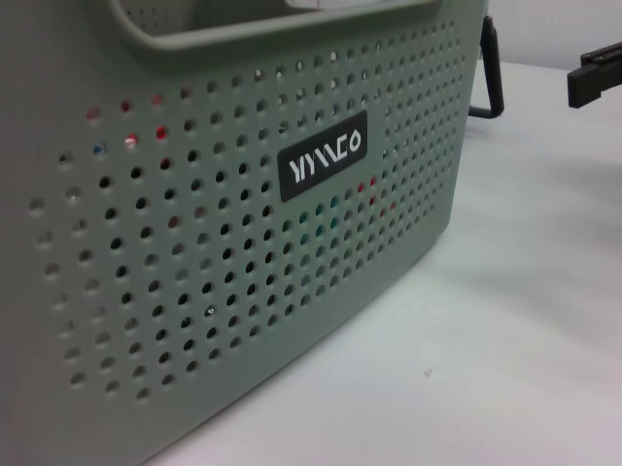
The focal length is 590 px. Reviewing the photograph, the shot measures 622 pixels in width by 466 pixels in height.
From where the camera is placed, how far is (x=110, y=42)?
0.156 meters

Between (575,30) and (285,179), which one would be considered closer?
(285,179)

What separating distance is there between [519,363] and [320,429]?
10.5 centimetres

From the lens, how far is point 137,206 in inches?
7.21

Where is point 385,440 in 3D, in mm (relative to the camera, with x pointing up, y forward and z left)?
(-83, 243, -33)

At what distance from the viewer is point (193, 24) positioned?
0.467m

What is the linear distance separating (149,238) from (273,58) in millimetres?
74

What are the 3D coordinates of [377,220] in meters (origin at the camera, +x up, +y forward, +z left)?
(0.008, 0.292, -0.036)

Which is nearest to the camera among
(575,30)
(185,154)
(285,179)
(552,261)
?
(185,154)

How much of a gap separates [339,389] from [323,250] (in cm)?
6.4

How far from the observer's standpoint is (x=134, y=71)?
16.5cm

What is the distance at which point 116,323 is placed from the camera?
190 mm

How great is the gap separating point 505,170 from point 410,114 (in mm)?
245

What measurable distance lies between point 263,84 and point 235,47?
0.022 metres

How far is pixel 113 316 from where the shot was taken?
0.618 ft

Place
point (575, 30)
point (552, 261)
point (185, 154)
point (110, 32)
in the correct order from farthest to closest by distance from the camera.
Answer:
point (575, 30) > point (552, 261) > point (185, 154) > point (110, 32)

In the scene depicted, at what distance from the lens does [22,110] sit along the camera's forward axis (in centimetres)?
14.8

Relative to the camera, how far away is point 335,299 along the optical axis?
28.2 cm

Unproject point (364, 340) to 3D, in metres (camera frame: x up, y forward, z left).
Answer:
(-0.052, 0.300, -0.030)

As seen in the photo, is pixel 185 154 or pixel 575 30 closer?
pixel 185 154

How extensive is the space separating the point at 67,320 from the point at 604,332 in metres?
0.259

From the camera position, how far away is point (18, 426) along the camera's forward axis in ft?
0.587

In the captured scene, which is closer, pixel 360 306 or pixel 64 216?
pixel 64 216
